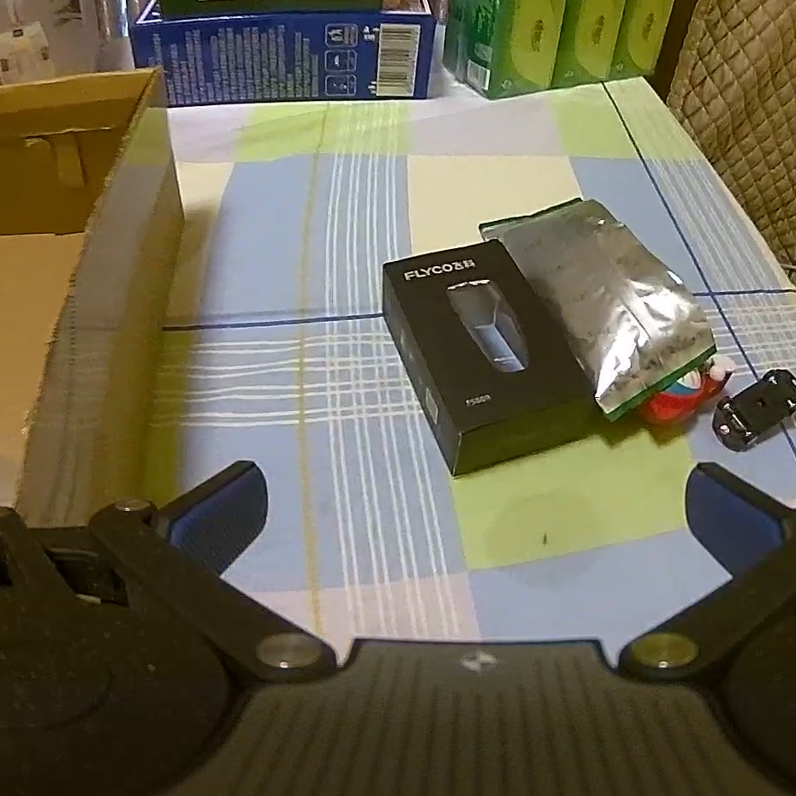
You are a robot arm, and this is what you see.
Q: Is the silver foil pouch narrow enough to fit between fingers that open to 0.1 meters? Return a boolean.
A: true
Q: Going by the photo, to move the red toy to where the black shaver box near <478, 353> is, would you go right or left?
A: left
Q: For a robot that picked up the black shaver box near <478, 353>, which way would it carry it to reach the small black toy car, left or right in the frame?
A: right
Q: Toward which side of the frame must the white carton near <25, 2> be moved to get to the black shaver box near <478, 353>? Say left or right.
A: right
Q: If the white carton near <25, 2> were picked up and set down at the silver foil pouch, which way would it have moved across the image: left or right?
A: right
